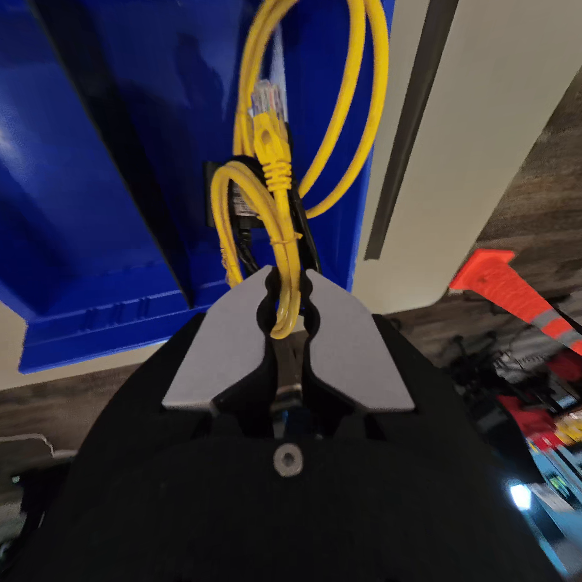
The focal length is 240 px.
Query: How far from the camera would you say pixel (x=565, y=125) is in cm?
Result: Looks like 101.3 cm.
Query: Could you estimate how far the small black block at (x=239, y=201) is from the camera in cm?
Result: It's 14.6 cm away.
Query: Quick one: depth of pixel (x=105, y=46) in cm?
Result: Close to 15.7 cm.
Query: What's the as-the-crow-flies distance from the orange cone at (x=516, y=292) to the yellow ribbed boot at (x=267, y=126) in cm?
Result: It comes to 172.6 cm.
Query: For this image, determine the depth of the dark divider at (x=135, y=188). Report lengths in cm.
Result: 16.2 cm from the camera.
